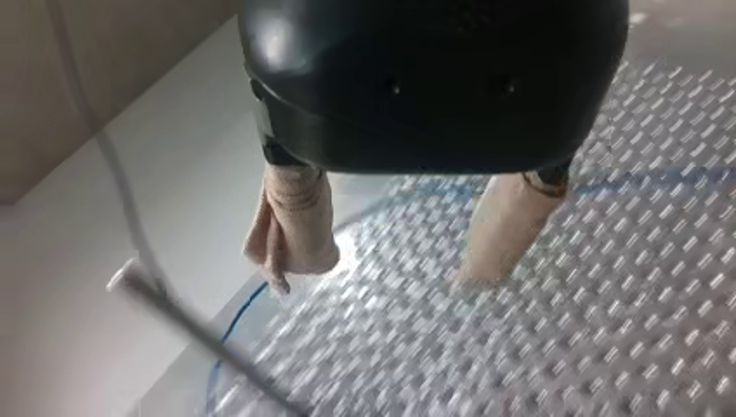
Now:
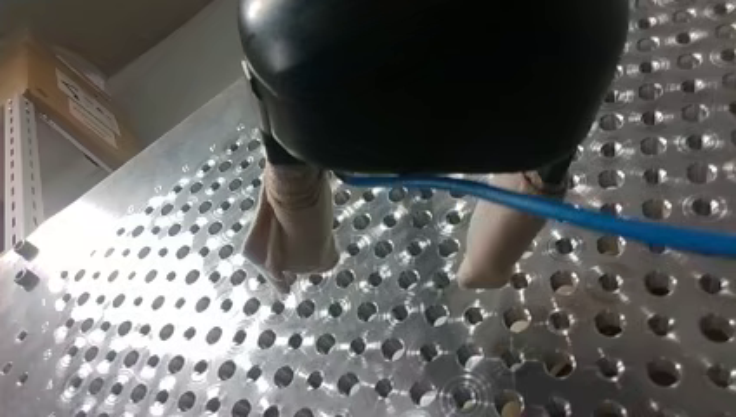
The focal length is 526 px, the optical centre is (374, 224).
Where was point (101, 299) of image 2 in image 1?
out of view
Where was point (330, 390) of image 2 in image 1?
out of view
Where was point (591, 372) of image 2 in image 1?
out of view
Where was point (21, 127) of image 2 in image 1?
out of view
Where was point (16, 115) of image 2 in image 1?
out of view
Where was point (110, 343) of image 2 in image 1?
out of view
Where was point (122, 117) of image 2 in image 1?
out of view
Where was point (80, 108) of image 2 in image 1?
out of view
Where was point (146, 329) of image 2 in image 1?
out of view
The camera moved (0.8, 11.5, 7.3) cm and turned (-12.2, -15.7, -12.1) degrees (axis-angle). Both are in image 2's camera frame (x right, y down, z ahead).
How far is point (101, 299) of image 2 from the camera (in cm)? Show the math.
Same point in image 1: out of view, so can't triangulate
Estimated depth ≈ 27.2 cm
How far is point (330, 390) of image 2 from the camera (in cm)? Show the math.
Same point in image 1: out of view, so can't triangulate
Estimated depth ≈ 18.9 cm
